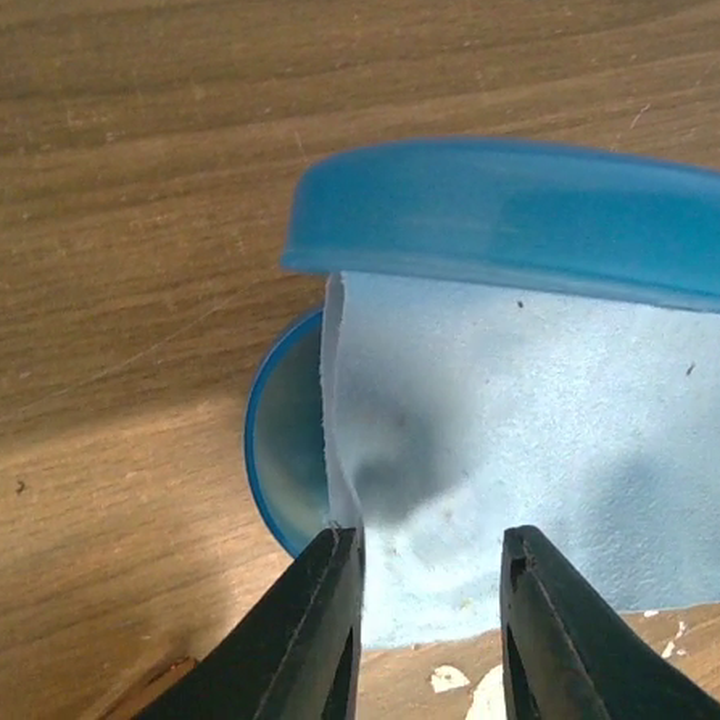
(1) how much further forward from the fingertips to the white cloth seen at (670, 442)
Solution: The white cloth seen at (670, 442) is 3.6 centimetres ahead.
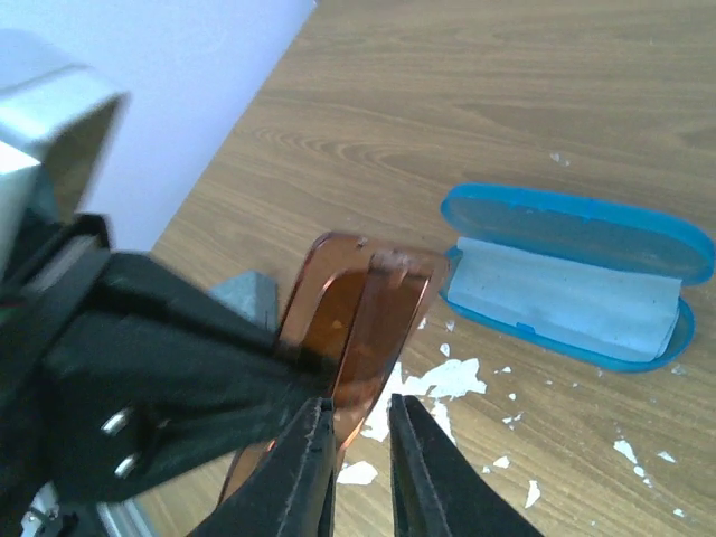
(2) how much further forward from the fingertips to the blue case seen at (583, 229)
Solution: The blue case seen at (583, 229) is 16.1 centimetres ahead.
